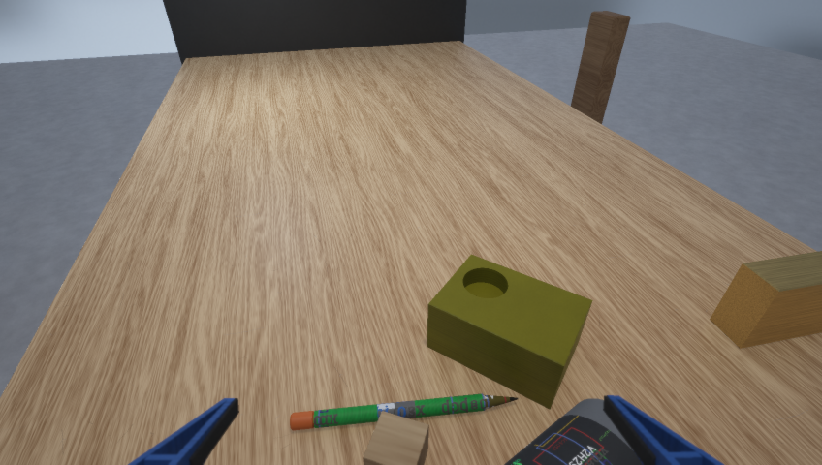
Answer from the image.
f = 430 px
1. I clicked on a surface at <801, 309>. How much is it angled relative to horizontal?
90 deg.
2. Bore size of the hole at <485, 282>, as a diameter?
3 centimeters.
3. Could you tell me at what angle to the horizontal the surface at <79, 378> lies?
0 deg.
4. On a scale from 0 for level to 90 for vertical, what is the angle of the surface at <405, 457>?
0 deg.
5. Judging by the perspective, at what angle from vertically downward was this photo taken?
54 deg.
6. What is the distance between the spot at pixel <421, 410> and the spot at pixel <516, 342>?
7 centimeters.
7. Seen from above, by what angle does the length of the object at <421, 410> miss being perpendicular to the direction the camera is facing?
6 deg.
